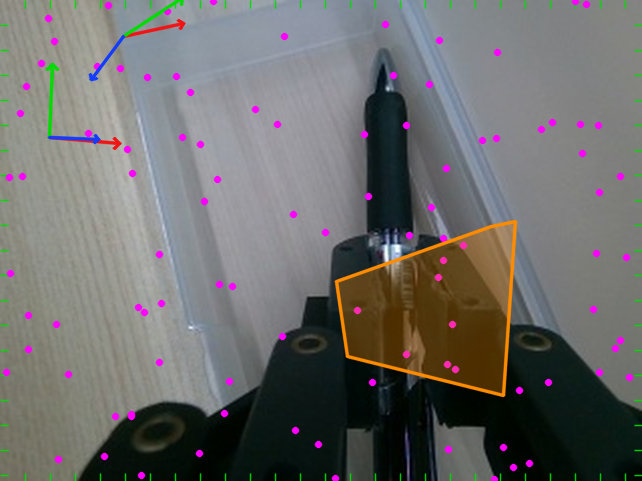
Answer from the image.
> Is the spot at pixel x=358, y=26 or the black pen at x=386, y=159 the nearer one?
The black pen at x=386, y=159
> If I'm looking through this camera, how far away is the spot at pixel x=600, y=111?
Roughly 12.6 cm
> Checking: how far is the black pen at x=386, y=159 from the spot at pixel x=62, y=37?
Roughly 11.0 cm
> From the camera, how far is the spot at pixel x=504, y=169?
Roughly 12.2 cm
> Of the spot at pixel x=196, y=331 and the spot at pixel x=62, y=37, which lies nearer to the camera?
The spot at pixel x=196, y=331
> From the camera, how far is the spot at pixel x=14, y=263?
Roughly 12.1 cm
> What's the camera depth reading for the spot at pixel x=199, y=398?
Roughly 11.1 cm
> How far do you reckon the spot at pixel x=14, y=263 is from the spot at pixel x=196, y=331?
Roughly 5.2 cm
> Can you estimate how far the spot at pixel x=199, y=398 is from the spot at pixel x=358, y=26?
Roughly 11.6 cm
